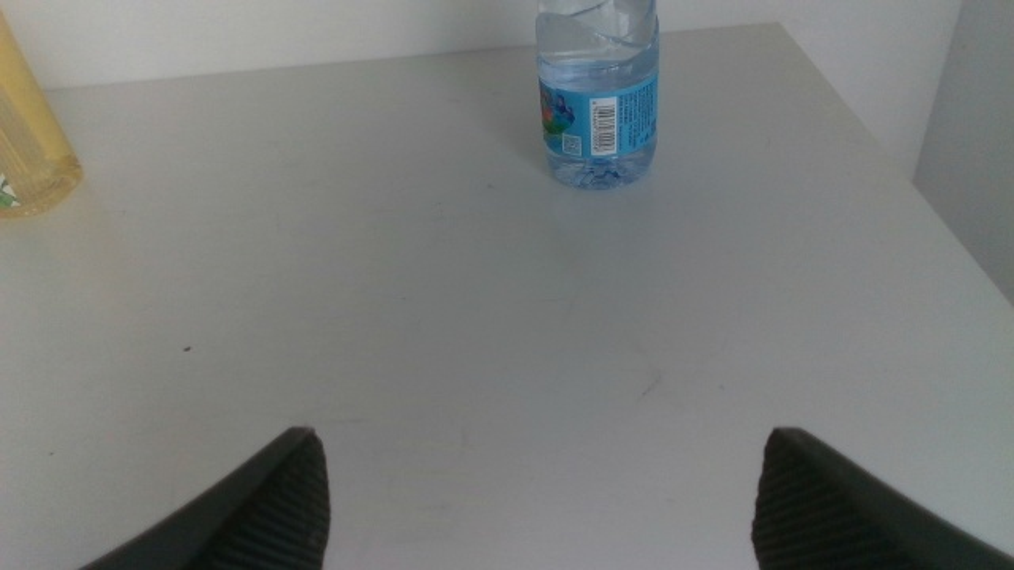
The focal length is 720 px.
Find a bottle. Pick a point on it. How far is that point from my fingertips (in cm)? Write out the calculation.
Where the fingertips would meet: pixel (546, 474), depth ~ 11.9 cm
Bottle: pixel (596, 34), depth ~ 36.0 cm
Forward = object depth - fingertip depth = 36.0 - 11.9 = 24.1 cm
Right of the fingertips ~ 3.8 cm
Down from the fingertips ~ -15.7 cm
Straight-line distance = sqrt(forward**2 + right**2 + down**2) = sqrt(24.1**2 + 3.8**2 + (-15.7)**2) = 29.0 cm
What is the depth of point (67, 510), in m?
0.279
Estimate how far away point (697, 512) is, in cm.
25.1
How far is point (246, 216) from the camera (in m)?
0.438
